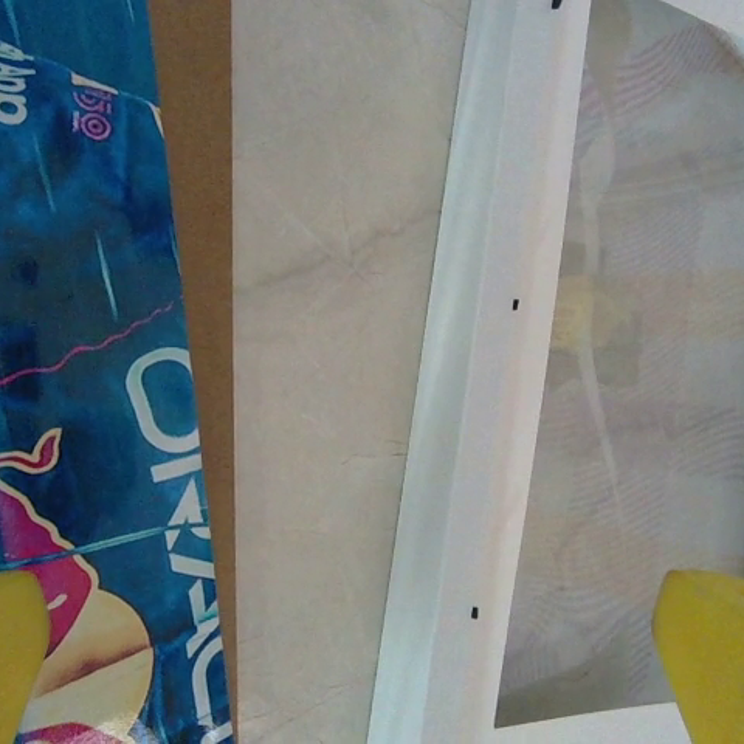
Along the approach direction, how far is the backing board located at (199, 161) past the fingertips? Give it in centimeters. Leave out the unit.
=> 11
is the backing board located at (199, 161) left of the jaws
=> yes
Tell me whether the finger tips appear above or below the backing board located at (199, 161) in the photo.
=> below
